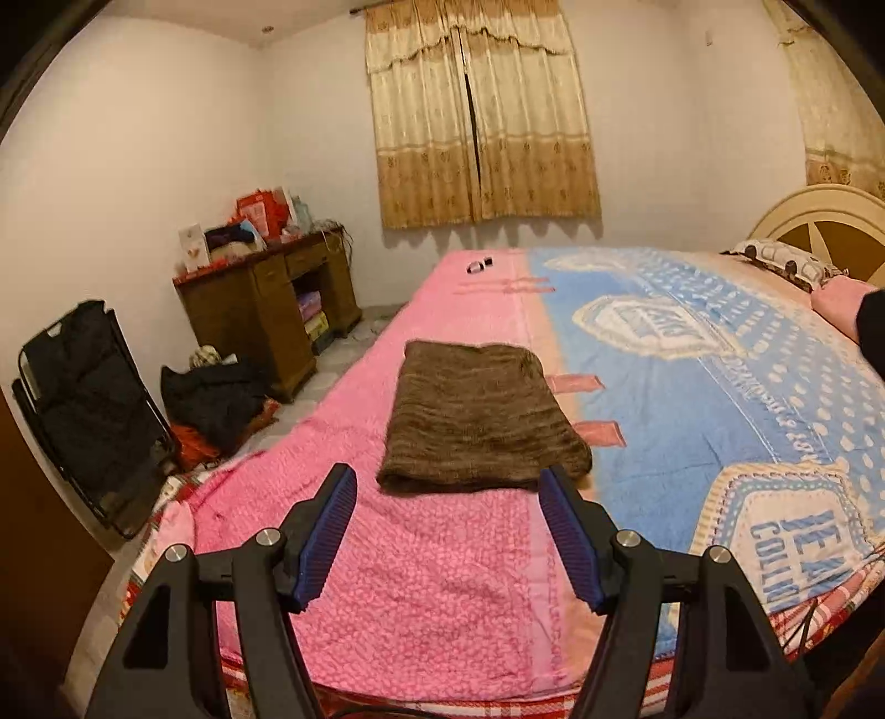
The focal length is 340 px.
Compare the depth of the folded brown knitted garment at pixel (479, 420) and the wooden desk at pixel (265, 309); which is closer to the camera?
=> The folded brown knitted garment.
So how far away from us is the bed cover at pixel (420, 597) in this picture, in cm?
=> Approximately 21.9 centimetres.
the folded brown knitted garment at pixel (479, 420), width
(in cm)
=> About 18.4 centimetres.
